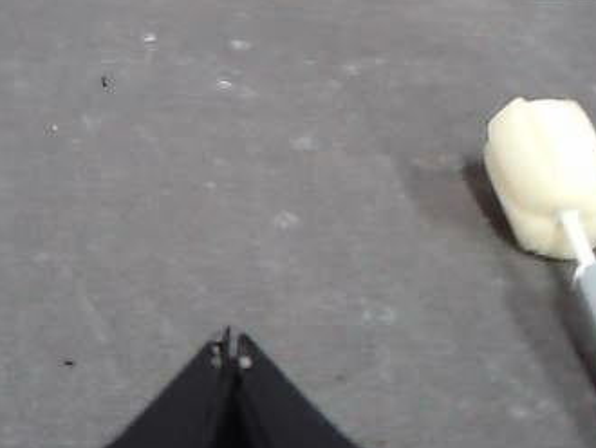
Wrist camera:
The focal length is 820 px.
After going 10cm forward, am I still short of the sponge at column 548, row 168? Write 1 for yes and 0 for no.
1

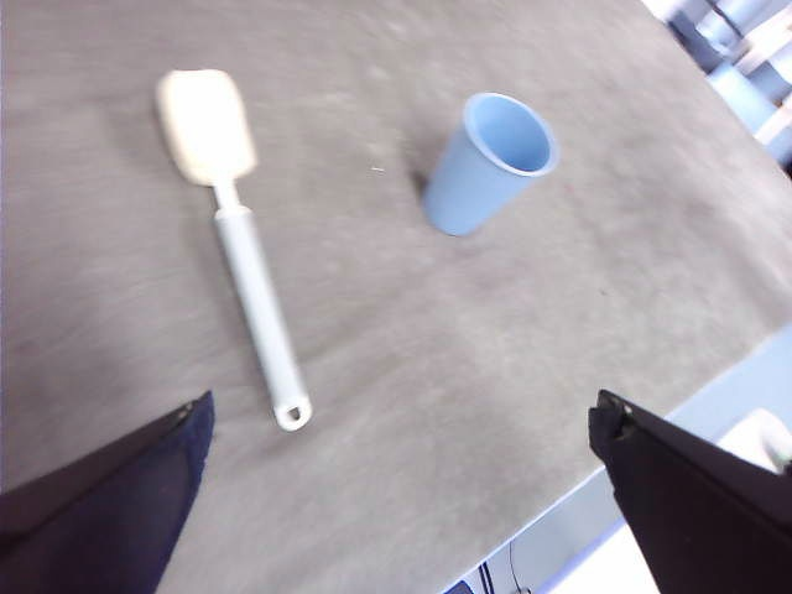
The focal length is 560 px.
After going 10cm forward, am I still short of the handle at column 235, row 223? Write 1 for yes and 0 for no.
1

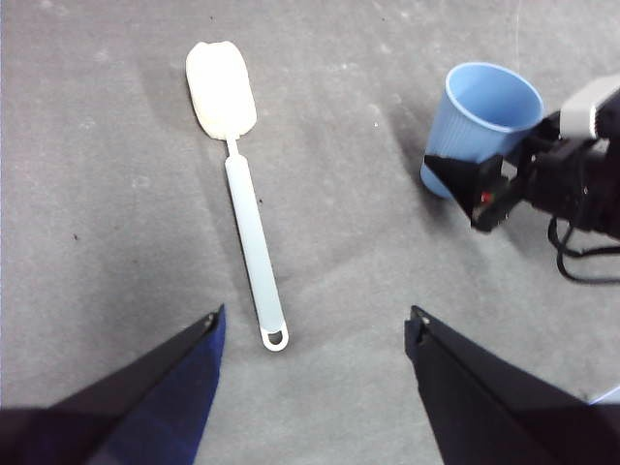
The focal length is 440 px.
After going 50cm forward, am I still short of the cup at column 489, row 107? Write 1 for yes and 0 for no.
0

